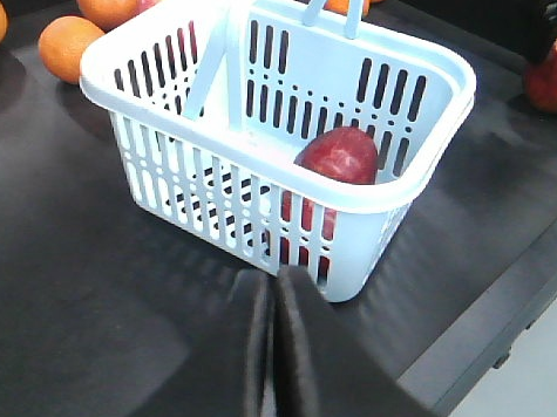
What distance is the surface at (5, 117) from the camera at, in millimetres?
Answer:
Maybe 618 mm.
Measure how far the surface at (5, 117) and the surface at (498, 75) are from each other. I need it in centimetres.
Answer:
Around 57.3 cm, point to point.
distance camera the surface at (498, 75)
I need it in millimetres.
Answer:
It's 703 mm away.
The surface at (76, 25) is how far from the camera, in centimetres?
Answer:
Roughly 63.2 cm.
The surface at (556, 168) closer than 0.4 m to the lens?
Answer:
No.
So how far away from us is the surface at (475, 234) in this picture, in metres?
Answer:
It's roughly 0.524 m from the lens.
